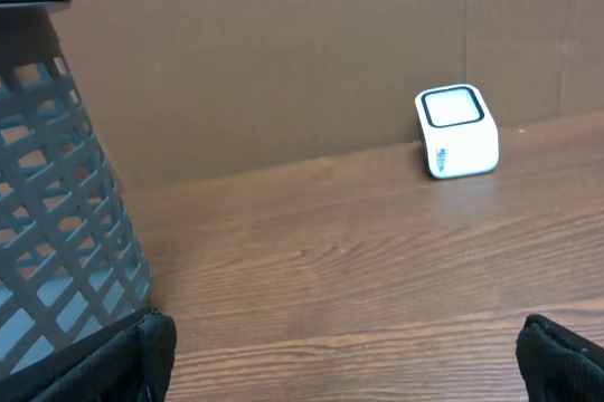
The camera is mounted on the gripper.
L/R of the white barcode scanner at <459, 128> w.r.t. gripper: right
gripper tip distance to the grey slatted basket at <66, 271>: 23.5 cm
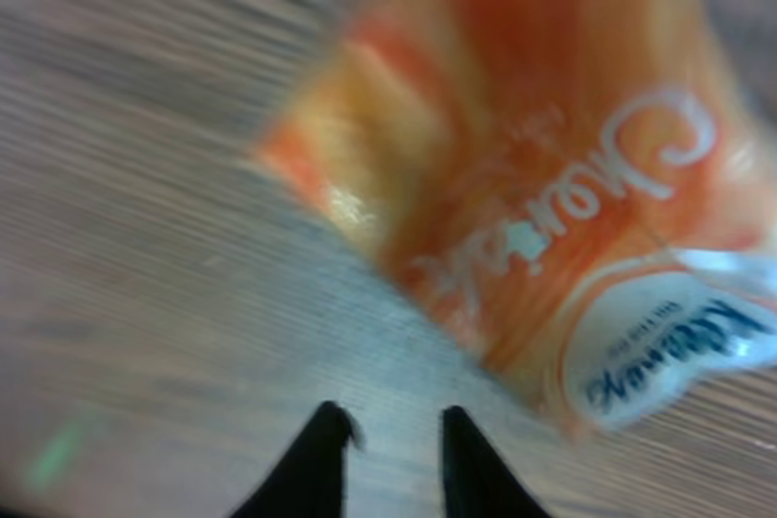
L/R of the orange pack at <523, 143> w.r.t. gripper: right
